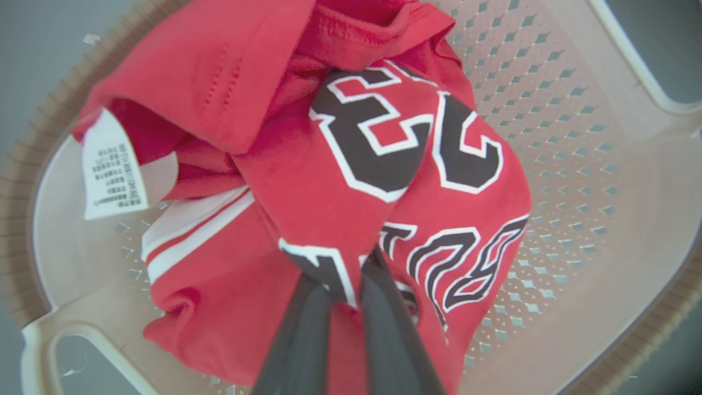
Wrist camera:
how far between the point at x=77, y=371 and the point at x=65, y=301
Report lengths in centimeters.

~14.4 centimeters

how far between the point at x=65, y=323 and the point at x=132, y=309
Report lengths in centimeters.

~4.0 centimeters

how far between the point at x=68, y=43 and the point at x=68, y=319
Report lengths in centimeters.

~22.0 centimeters

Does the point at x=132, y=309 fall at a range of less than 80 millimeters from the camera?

Nope

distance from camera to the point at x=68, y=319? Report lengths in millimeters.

~133 millimeters

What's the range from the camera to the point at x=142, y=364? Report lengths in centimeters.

~15.3 centimeters

